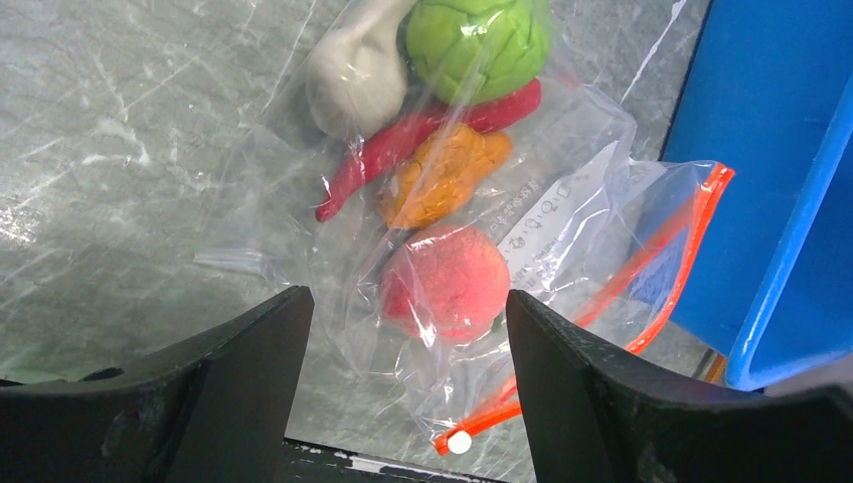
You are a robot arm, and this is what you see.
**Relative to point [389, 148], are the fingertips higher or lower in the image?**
Lower.

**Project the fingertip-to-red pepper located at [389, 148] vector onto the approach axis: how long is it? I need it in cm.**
10.1 cm.

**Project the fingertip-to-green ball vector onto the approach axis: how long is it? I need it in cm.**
11.0 cm.

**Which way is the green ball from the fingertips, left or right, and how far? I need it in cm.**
Right: 2.8 cm.

